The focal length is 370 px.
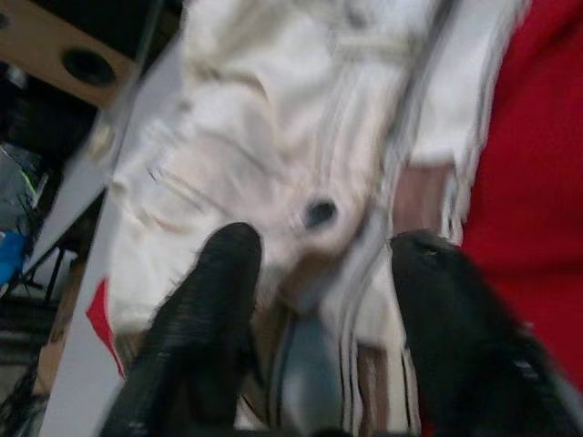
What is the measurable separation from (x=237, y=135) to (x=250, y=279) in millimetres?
136

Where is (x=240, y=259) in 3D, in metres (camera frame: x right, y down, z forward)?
(-0.012, 0.009, 0.082)

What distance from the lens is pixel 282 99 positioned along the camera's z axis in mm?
206

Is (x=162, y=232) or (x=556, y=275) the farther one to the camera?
(x=162, y=232)

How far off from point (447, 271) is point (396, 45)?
0.139m

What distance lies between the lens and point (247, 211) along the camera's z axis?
18.2cm

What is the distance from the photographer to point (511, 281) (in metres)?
0.119

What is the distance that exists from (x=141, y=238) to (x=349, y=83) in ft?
0.441

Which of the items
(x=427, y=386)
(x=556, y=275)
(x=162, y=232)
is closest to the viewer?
(x=427, y=386)

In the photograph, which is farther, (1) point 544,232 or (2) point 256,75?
(2) point 256,75

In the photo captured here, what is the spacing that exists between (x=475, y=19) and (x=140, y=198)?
190 mm

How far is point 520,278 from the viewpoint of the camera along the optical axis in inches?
4.62

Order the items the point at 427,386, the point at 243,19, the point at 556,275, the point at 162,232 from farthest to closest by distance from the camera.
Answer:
1. the point at 243,19
2. the point at 162,232
3. the point at 556,275
4. the point at 427,386

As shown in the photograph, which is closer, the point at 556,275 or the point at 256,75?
the point at 556,275

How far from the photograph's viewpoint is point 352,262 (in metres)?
0.145

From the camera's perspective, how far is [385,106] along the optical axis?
0.168 meters

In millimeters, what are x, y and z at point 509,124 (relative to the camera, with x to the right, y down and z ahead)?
(79, -35, 135)

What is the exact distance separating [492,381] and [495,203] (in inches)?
3.29

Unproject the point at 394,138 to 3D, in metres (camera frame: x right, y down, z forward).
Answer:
(0.044, -0.036, 0.164)

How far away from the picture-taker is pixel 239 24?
0.263 meters

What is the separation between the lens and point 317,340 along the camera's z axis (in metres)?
0.141

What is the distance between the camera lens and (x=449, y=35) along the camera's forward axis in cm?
16.7

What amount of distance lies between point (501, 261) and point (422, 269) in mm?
58
